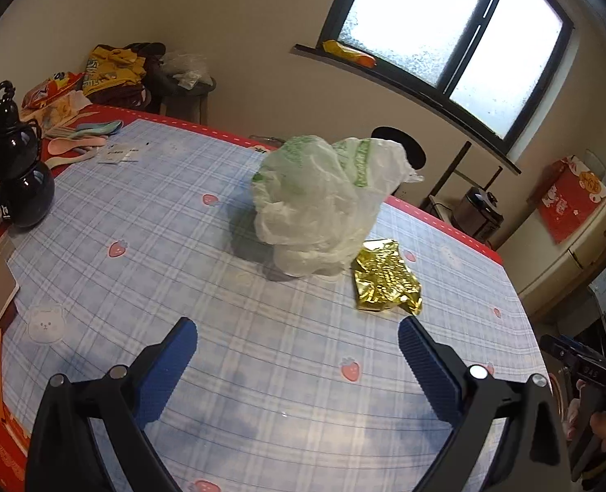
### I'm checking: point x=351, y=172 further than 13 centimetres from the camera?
Yes.

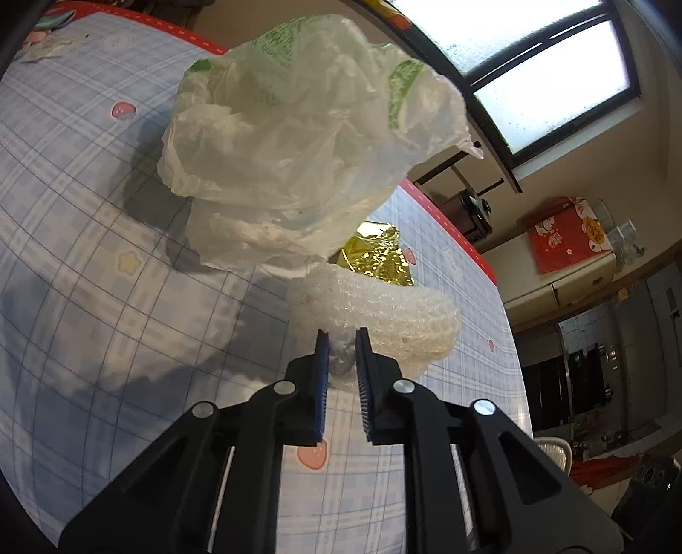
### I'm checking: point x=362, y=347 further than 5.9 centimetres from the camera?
Yes.

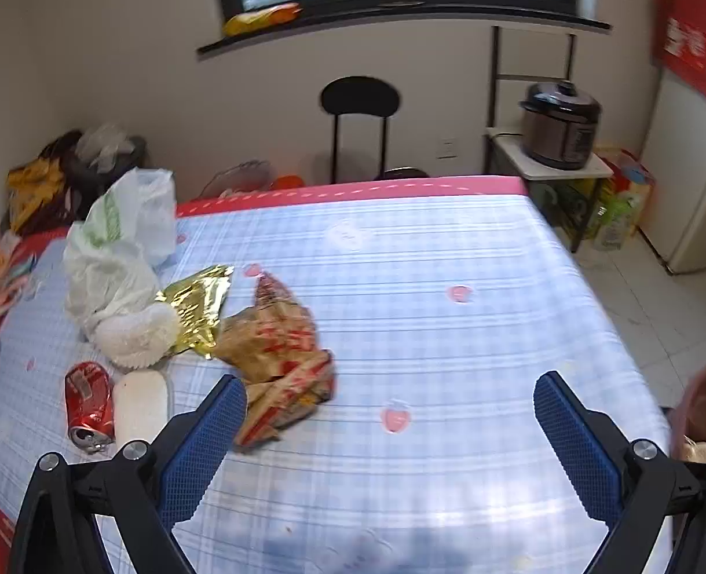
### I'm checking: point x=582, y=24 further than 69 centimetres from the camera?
Yes.

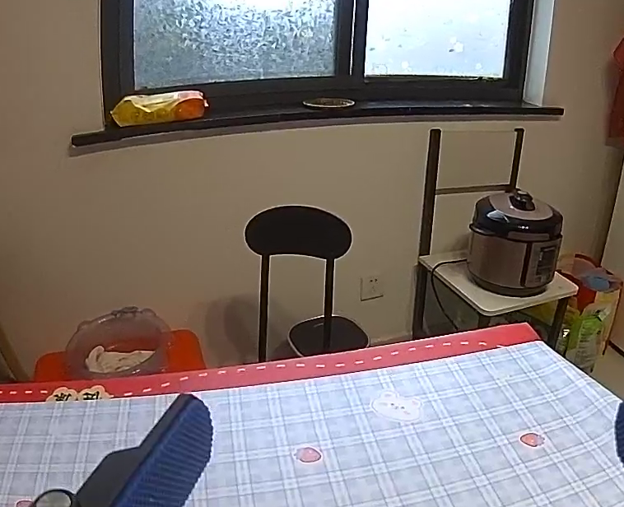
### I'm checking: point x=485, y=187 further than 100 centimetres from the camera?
Yes.

